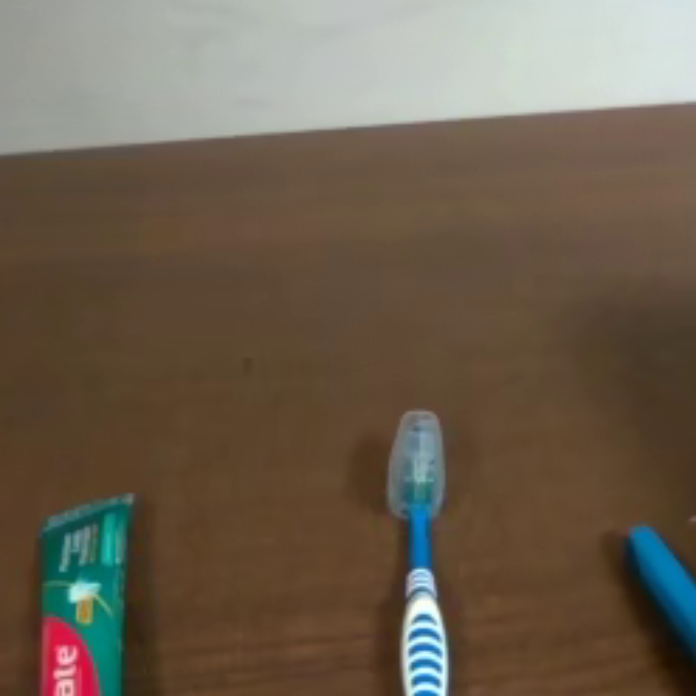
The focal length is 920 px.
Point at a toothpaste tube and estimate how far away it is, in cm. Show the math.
Location: (83, 533)
Endpoints: (43, 618), (122, 618)
Apparent span = 122 - 43 = 79 px
Real span ≈ 2.4 cm
Depth = focal length * real span / apparent span = 920 * 2.4 / 79 = 27.9 cm
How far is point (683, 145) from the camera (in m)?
0.578
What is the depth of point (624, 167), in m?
0.561
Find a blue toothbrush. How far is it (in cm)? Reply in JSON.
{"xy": [415, 469], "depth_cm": 31.9}
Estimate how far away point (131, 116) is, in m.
0.628
